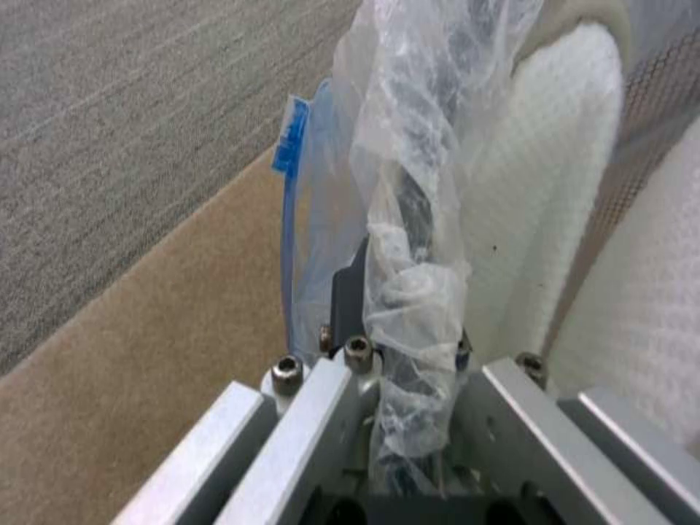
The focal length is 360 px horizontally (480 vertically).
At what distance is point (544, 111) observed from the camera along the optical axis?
0.134 m

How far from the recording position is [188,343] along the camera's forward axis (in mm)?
390

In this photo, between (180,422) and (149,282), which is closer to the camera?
(180,422)

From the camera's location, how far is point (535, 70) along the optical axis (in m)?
0.130

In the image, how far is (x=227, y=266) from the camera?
435 millimetres

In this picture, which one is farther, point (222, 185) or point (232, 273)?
point (222, 185)

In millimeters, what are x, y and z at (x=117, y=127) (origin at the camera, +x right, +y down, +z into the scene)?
(-338, -148, 516)

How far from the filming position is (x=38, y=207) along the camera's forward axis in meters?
0.441

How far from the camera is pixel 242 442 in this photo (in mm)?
76

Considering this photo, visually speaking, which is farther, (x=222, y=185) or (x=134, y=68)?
(x=134, y=68)

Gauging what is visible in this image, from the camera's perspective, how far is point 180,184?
487 millimetres

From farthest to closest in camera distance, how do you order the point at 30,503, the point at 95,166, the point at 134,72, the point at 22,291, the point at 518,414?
the point at 134,72, the point at 95,166, the point at 22,291, the point at 30,503, the point at 518,414

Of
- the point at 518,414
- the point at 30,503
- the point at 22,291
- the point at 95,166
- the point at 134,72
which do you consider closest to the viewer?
the point at 518,414

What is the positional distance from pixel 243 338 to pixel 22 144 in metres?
0.383

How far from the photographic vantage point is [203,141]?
525 millimetres

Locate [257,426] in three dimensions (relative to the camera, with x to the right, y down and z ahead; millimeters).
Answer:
(-21, 28, 81)

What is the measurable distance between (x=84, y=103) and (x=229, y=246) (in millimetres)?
303

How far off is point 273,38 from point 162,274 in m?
0.408

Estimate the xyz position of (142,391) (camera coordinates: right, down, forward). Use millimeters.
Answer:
(-212, 100, 363)

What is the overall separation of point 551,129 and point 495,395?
0.093m

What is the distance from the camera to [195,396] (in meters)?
0.368

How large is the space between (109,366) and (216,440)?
37.6 centimetres
